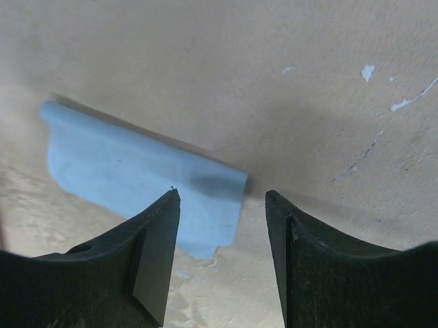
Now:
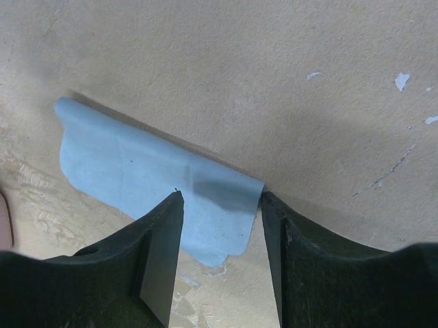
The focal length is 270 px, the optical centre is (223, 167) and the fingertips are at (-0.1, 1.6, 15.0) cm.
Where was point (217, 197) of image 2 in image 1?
[205, 191]
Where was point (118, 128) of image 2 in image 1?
[104, 128]
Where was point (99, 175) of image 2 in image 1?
[88, 176]
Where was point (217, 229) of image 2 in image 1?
[206, 222]
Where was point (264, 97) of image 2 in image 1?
[243, 92]
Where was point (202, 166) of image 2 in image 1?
[189, 162]
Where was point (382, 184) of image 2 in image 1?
[356, 169]
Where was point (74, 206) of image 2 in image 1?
[63, 209]
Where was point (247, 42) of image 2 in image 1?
[224, 41]
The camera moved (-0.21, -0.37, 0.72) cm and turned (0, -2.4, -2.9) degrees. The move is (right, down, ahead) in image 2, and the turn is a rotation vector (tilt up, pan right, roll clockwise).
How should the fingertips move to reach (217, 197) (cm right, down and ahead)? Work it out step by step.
Match in image 1: (205, 191)
Lens distortion: small
With the camera's turn undone = (205, 191) rotated by (0, 2.4, 2.9) degrees = (215, 190)
Parallax in y = 190 - 197 = -7 px, too small to triangulate
Depth by eye ~ 16.3 cm
Right of the camera = (x - centre x) * depth / focal length = (217 - 223) * 16.3 / 270 = -0.4 cm
Down from the camera = (y - centre y) * depth / focal length = (197 - 167) * 16.3 / 270 = 1.8 cm
From the fingertips = (right, down, depth) - fingertips = (-0.4, 1.8, 16.3) - (-0.1, 1.6, 15.0) = (-0.3, 0.2, 1.3) cm
Is that point where the fingertips would close? maybe
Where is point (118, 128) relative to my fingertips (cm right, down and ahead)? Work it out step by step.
Match in image 1: (104, 128)
Lens distortion: small
With the camera's turn undone = (104, 128) rotated by (0, 2.4, 2.9) degrees = (119, 123)
Parallax in y = 123 - 128 = -5 px, too small to triangulate
Depth by eye ~ 16.9 cm
Right of the camera = (x - centre x) * depth / focal length = (118 - 223) * 16.9 / 270 = -6.6 cm
Down from the camera = (y - centre y) * depth / focal length = (128 - 167) * 16.9 / 270 = -2.4 cm
From the fingertips = (right, down, depth) - fingertips = (-6.6, -2.4, 16.9) - (-0.1, 1.6, 15.0) = (-6.5, -4.0, 1.9) cm
Is that point where the fingertips would close? no
